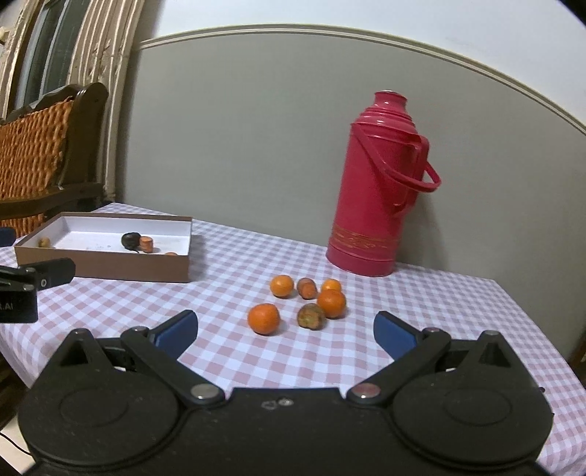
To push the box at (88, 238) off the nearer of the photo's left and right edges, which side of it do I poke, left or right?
Right
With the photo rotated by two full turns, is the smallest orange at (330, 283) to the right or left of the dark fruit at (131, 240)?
Right
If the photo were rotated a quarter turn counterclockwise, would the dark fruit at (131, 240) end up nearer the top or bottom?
Bottom
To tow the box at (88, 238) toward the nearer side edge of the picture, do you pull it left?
Yes
